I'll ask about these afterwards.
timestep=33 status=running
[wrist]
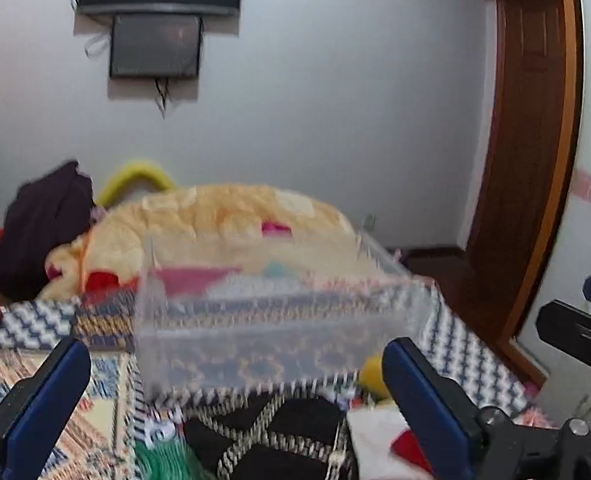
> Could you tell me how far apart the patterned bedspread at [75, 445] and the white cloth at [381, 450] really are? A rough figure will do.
0.21 meters
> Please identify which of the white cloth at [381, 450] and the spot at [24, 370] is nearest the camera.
The white cloth at [381, 450]
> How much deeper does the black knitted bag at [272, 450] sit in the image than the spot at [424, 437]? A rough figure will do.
0.07 meters
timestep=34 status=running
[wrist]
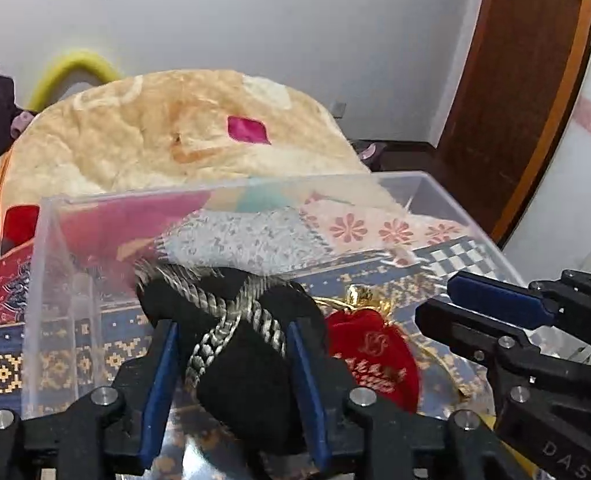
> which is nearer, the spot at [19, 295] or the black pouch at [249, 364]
The black pouch at [249, 364]
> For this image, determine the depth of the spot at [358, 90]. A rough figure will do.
1.81 meters
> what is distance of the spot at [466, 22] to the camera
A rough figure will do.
1.77 meters
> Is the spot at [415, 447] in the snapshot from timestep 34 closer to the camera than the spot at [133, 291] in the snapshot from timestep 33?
Yes
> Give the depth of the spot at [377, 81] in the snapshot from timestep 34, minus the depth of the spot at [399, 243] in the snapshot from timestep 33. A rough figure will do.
-0.45 meters
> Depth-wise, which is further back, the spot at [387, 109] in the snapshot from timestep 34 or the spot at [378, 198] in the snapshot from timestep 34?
The spot at [387, 109] in the snapshot from timestep 34
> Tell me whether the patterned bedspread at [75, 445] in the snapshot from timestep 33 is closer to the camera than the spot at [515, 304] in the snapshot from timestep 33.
Yes
